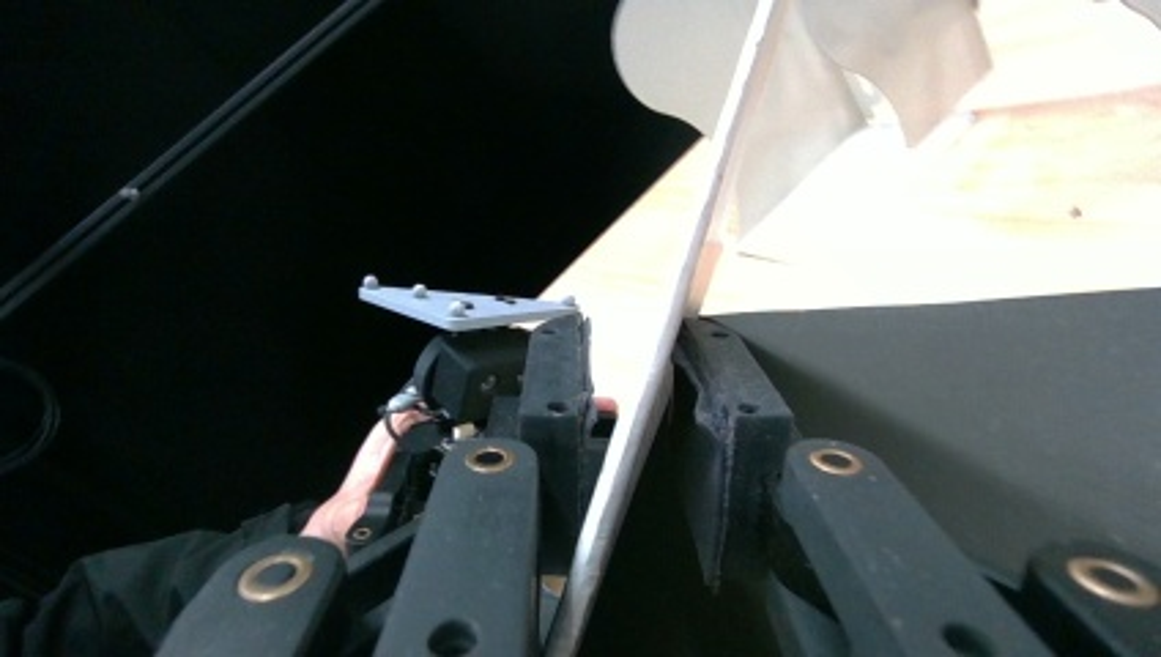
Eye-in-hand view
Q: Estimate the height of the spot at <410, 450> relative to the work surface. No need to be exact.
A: 11 cm
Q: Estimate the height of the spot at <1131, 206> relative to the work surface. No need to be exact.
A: 0 cm
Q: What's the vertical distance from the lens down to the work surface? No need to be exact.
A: 19 cm
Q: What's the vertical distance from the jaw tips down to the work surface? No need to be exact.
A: 14 cm
